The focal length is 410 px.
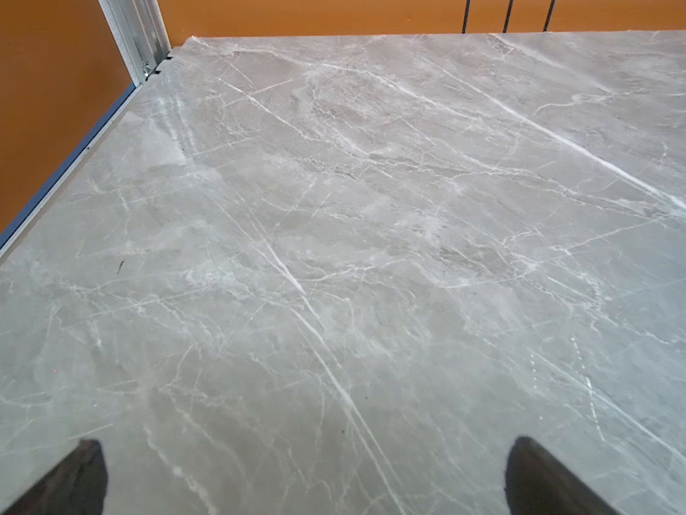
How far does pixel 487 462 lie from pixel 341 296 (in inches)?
3.54

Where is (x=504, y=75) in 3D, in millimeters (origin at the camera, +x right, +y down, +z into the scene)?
(128, -137, 334)

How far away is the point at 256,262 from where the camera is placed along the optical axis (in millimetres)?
229

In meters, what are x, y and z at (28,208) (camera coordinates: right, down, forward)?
(-0.273, -0.040, 0.333)

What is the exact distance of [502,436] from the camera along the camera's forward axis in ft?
0.565

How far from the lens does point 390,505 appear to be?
159 mm

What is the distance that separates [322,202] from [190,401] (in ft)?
0.423

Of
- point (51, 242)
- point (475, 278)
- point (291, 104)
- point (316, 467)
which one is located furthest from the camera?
point (291, 104)

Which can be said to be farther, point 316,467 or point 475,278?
point 475,278

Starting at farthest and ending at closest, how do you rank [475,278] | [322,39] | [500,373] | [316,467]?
1. [322,39]
2. [475,278]
3. [500,373]
4. [316,467]

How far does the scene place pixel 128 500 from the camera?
0.529 feet

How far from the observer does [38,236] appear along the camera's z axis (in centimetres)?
25.0

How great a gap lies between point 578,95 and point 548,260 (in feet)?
0.518

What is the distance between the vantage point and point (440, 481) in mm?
163

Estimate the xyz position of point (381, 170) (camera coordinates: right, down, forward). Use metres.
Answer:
(0.024, -0.054, 0.271)

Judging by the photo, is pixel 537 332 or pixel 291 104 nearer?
pixel 537 332

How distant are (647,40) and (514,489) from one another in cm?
39.5

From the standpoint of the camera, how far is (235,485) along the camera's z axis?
16.4cm

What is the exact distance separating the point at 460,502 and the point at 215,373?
0.111m

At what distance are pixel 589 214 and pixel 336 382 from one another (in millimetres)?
166

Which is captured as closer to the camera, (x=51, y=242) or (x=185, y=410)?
(x=185, y=410)

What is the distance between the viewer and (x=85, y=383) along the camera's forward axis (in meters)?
0.190

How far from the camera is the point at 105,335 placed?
205 millimetres
